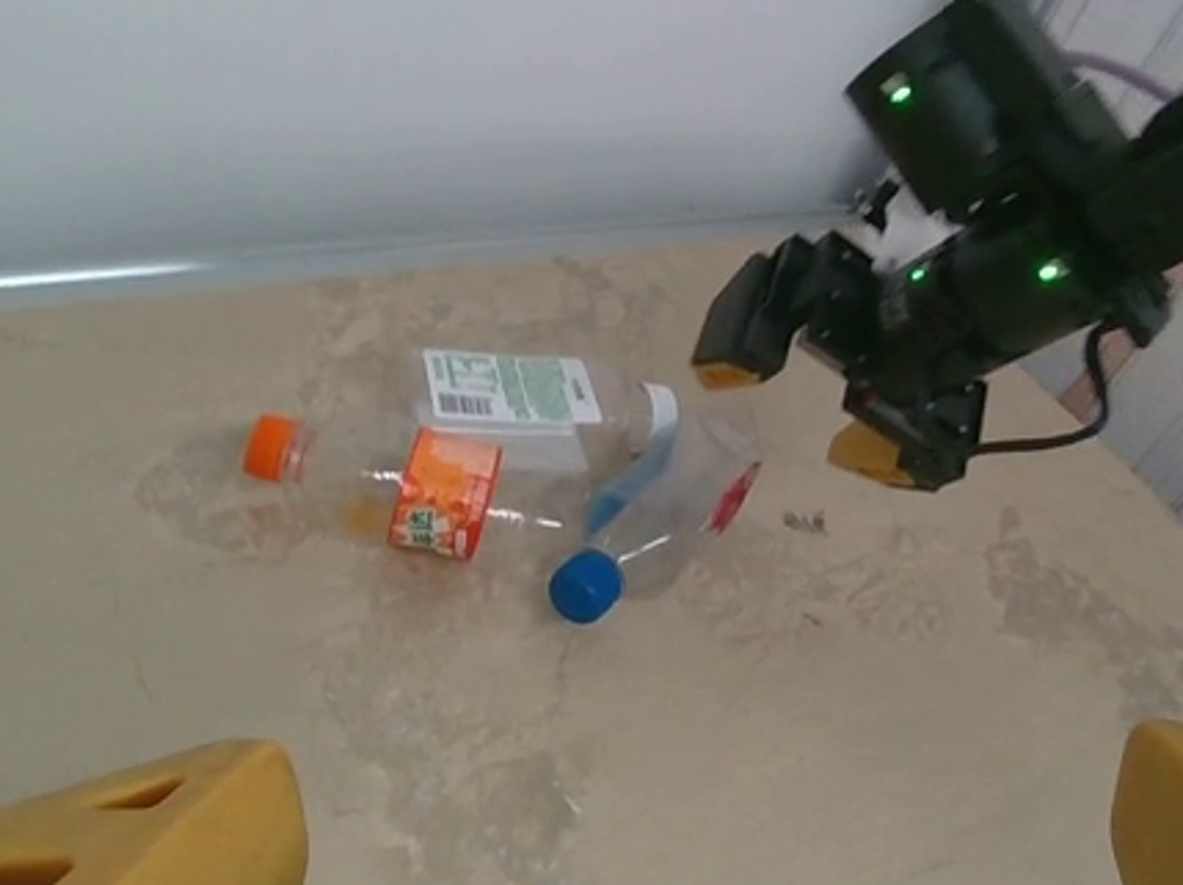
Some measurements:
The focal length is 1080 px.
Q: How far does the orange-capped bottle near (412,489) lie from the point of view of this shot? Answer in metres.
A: 0.494 metres
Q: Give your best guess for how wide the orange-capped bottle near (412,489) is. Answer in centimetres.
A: 5.7 centimetres
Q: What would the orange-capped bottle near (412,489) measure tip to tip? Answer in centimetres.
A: 17.6 centimetres
